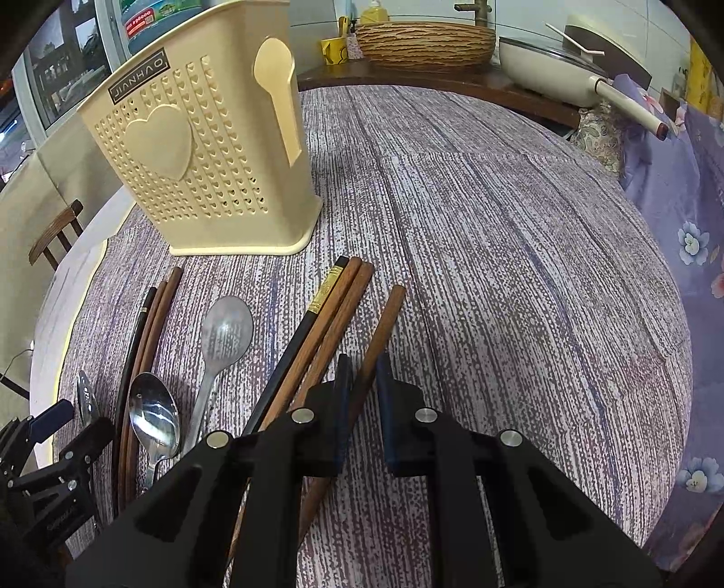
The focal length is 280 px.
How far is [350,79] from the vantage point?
0.518m

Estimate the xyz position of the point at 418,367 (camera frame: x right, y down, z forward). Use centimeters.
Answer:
(2.6, 3.5, 12.7)

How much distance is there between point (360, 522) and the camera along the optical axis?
3.43 inches

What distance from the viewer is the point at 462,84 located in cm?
44.0

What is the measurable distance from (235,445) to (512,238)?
190mm

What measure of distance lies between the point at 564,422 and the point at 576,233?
0.477 ft

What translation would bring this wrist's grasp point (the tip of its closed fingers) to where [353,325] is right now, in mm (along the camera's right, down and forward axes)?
(-6, -19, 14)

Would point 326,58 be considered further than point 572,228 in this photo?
Yes

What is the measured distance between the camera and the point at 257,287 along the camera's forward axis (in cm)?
16.4

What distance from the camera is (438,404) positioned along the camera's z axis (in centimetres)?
11.5

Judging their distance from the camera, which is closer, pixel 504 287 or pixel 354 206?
pixel 504 287

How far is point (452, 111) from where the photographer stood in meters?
0.316

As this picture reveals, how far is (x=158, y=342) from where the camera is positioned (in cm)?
14.7

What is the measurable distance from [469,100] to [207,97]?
16.60 inches

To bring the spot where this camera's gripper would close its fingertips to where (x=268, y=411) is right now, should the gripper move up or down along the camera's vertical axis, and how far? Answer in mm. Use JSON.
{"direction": "down", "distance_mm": 19}

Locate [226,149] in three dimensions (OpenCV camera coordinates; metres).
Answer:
(-0.069, -0.072, 0.115)

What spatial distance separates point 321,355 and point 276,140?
0.110m

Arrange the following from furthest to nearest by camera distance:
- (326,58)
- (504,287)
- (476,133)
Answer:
(326,58) > (476,133) > (504,287)

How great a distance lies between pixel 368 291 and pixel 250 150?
3.85 inches

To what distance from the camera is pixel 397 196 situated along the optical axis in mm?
200

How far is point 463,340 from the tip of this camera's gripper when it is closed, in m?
0.050

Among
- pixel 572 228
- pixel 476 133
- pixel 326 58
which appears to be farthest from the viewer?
pixel 326 58

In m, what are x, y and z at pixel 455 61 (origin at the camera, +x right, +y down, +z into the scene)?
(0.215, -0.536, 0.452)

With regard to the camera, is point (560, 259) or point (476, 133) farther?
point (476, 133)

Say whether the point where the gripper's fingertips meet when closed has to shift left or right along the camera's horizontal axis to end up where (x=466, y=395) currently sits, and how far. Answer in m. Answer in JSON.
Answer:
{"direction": "right", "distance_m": 0.046}

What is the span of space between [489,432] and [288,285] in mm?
134

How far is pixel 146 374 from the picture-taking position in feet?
0.368
